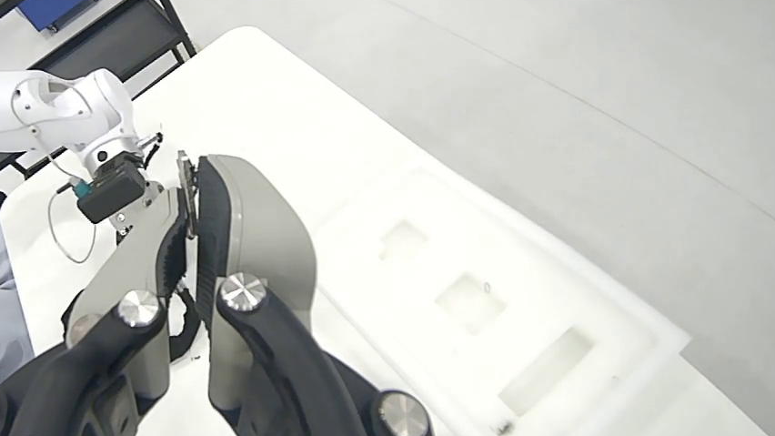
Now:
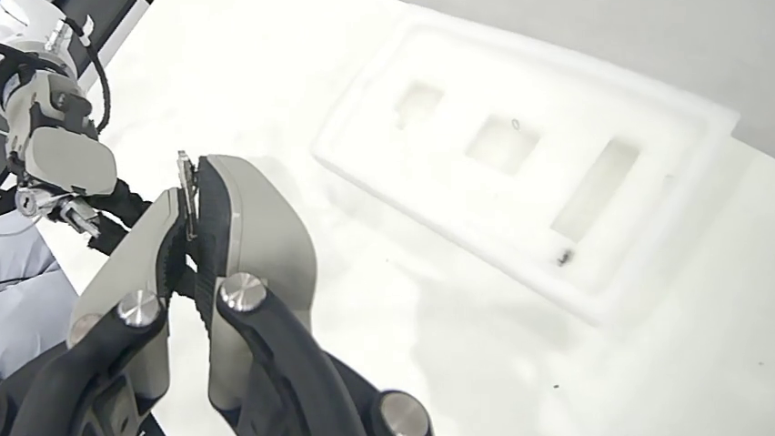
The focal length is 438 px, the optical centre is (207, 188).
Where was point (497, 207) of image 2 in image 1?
[453, 362]
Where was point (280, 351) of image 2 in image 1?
on the gripper
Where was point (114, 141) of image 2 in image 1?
hidden
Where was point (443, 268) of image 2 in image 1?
hidden
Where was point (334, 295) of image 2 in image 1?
hidden
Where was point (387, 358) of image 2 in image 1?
out of view
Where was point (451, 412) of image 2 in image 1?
out of view
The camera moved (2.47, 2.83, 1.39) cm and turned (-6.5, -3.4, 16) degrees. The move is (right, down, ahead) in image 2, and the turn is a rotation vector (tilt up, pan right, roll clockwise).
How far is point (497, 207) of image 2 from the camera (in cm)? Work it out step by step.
Match in image 1: (453, 362)
Lens distortion: too large to triangulate
Estimated depth ≈ 39.0 cm
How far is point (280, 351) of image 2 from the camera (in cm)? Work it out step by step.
Match in image 1: it moves with the camera, so can't triangulate
Estimated depth ≈ 7.8 cm
